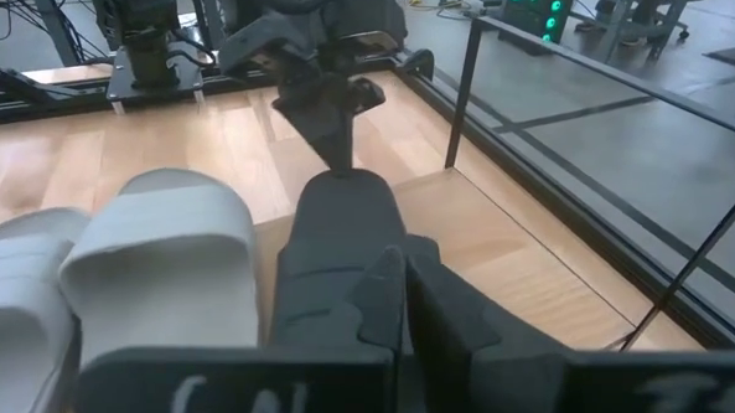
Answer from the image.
In terms of distance from the camera, does the spot at (272, 395) exceed the spot at (544, 216)?

no

Relative to the spot at (42, 267), how far back does the spot at (496, 118) sit in m? Answer in a sentence.

Along the depth axis, the spot at (496, 118) lies beyond the spot at (42, 267) by 1.98 m.

what's the real distance the spot at (674, 73) to the spot at (682, 325)
I need it in m. Answer in a sentence.

The vector from the spot at (674, 73) to the spot at (682, 325) has a length of 3.22 m.

What distance is the spot at (454, 41) from the camera at in m? Answer in a sentence.

The camera sees the spot at (454, 41) at a depth of 2.98 m.

Is the spot at (682, 325) or is the spot at (674, 73) the farther one from the camera? Answer in a sentence.

Given the spot at (682, 325) and the spot at (674, 73), the farther one from the lens is the spot at (674, 73).

